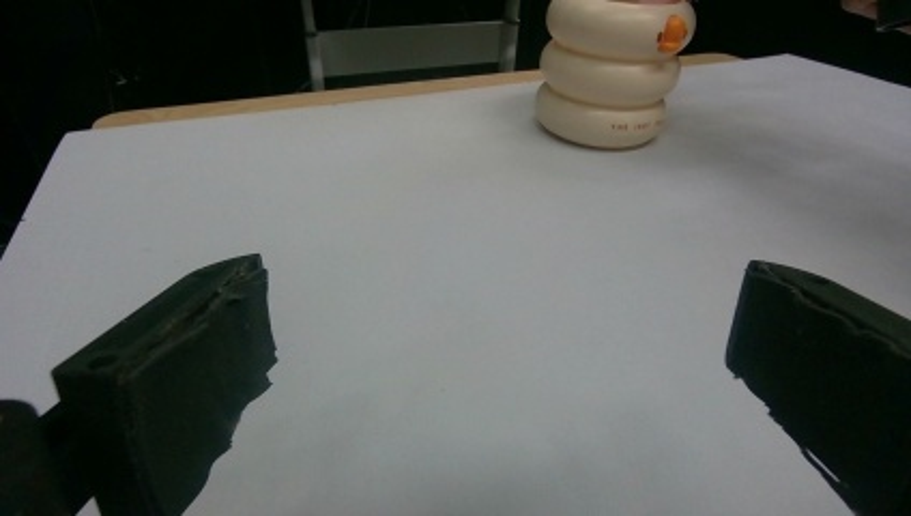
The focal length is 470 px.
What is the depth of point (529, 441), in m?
0.163
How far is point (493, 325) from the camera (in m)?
0.207
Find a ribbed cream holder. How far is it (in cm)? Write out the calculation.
Location: (609, 59)
Opposite edges: (544, 74), (677, 74)
Size in the image = 677 - 544 = 133 px
Real size ≈ 9.3 cm
Depth = focal length · real size / size in the image = 470 · 9.3 / 133 = 32.9 cm
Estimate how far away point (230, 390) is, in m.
0.073
